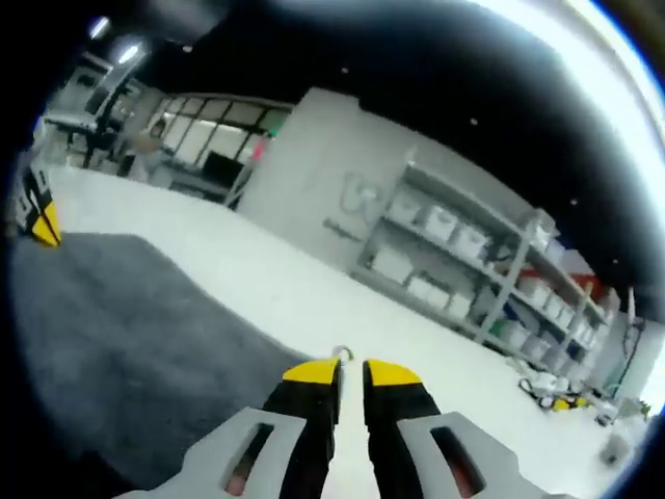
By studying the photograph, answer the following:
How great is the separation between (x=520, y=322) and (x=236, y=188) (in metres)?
4.256

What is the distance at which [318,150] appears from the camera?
97.93 inches

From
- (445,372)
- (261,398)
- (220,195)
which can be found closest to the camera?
(261,398)

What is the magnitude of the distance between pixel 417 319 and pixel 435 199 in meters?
2.060

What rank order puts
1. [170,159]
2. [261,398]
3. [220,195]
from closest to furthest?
[261,398] → [170,159] → [220,195]

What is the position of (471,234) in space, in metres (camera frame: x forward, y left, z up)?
(1.796, -1.143, 0.226)

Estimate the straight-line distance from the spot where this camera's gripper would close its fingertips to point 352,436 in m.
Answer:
0.105

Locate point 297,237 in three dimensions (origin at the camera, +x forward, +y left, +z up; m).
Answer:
(2.651, 0.599, 0.262)

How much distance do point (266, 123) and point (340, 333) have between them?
4004 mm

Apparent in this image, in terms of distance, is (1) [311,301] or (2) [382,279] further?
(2) [382,279]

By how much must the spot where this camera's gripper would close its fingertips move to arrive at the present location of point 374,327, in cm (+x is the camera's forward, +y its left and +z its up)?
(32.8, -4.8, -9.2)

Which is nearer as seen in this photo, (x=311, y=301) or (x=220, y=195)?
(x=311, y=301)

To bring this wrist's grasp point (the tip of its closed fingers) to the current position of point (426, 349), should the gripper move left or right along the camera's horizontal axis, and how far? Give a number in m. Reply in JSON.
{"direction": "right", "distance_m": 0.177}

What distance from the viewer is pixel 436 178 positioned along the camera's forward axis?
1.835m

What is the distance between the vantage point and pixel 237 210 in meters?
2.532

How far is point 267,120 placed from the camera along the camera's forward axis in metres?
3.147

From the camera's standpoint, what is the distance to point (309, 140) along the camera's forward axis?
246.4 cm

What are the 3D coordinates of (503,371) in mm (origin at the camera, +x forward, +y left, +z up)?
(546, -541, -389)

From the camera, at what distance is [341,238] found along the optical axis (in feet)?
8.564

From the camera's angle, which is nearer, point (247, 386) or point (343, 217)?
point (247, 386)

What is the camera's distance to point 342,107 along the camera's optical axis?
2.415m

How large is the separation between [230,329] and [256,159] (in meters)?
2.742

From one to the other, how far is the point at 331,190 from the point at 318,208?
271 millimetres

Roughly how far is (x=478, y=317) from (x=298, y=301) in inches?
106.48

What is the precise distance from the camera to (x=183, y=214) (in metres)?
0.491

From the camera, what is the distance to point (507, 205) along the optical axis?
233.6cm

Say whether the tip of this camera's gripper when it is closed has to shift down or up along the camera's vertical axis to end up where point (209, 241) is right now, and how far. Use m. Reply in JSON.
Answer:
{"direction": "up", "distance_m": 0.094}
